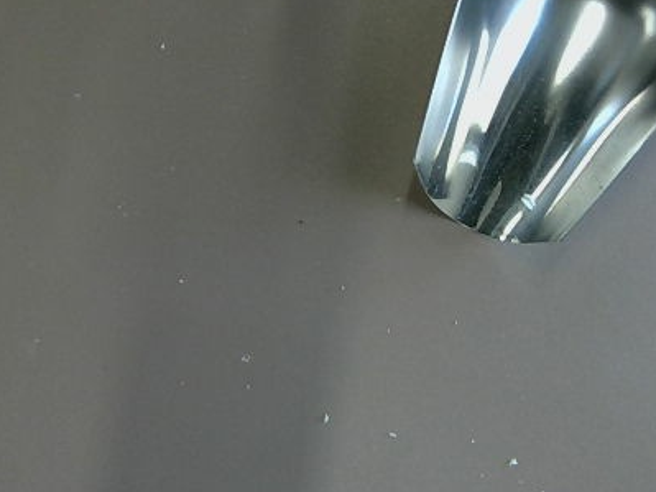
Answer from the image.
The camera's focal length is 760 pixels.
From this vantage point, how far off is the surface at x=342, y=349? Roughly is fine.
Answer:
32 cm.
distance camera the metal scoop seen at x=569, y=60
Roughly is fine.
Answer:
29 cm.
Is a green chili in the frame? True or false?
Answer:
False.
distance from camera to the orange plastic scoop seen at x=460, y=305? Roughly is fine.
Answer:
No orange plastic scoop in view.
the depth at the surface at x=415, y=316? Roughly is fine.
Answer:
32 cm.
